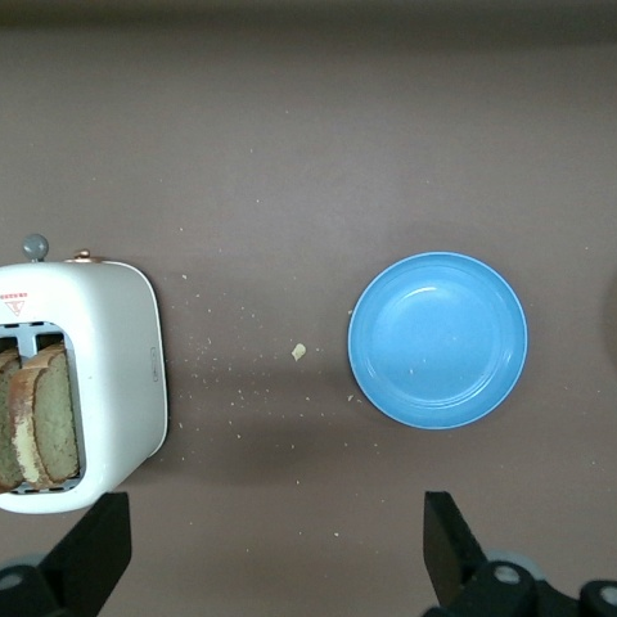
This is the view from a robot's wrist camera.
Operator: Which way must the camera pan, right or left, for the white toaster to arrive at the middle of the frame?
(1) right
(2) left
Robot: (2) left
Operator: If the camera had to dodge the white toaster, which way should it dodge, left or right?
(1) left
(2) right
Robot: (2) right
